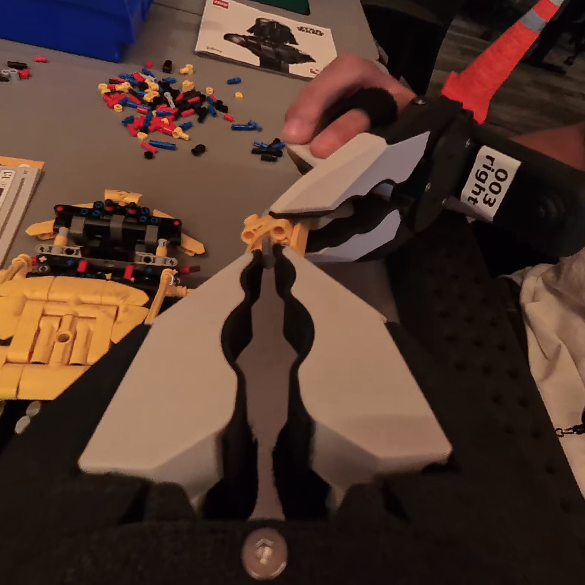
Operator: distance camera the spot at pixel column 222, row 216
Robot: about 32.8cm
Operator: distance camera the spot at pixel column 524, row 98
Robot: about 259.3cm
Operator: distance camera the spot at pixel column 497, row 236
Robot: about 47.3cm
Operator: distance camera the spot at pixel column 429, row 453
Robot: about 6.8cm
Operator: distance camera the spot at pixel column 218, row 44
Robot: about 48.3cm
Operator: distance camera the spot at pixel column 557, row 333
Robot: about 37.3cm
